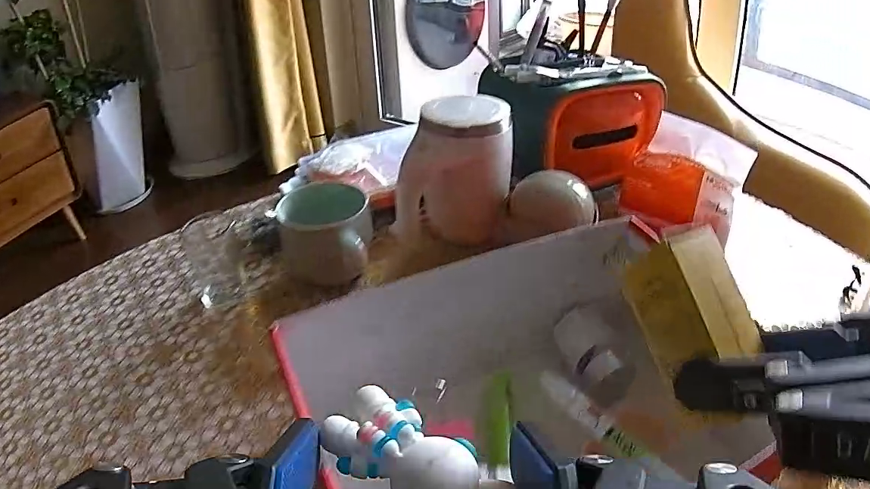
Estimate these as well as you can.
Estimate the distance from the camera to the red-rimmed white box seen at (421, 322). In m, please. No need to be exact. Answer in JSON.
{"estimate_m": 0.38}
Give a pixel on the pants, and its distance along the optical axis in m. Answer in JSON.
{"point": null, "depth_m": null}
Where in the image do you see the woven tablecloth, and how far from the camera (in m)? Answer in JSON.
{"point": [81, 367], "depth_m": 0.47}
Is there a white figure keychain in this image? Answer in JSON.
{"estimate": true}
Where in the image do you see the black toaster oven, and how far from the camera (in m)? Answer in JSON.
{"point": null, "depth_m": null}
